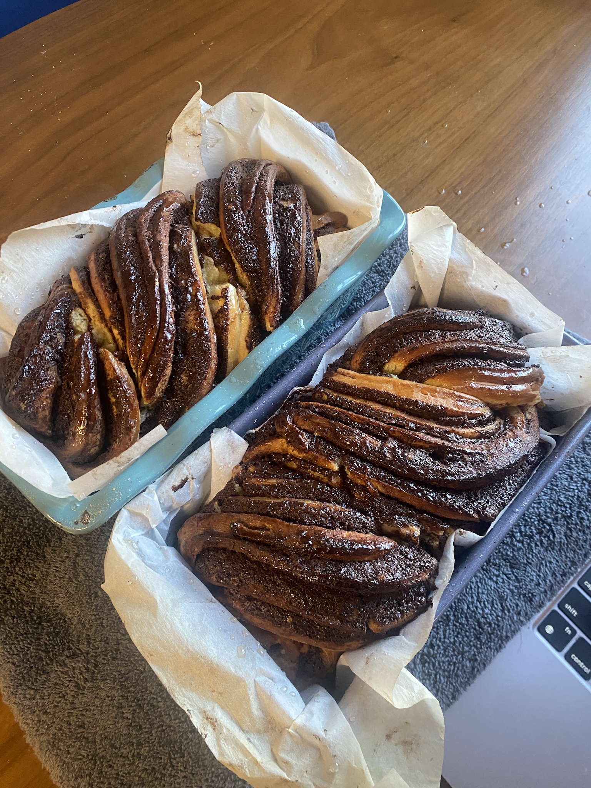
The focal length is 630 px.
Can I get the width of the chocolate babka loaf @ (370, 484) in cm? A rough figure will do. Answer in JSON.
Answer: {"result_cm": 11}
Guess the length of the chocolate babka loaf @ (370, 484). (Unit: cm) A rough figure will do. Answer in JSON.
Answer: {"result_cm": 20}
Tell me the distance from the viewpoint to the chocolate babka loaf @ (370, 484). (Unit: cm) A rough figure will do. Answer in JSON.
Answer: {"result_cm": 32}
